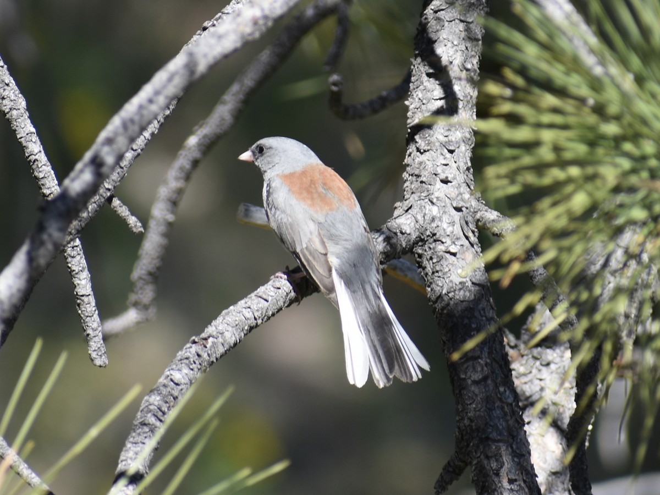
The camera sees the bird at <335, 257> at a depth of 0.470 m.
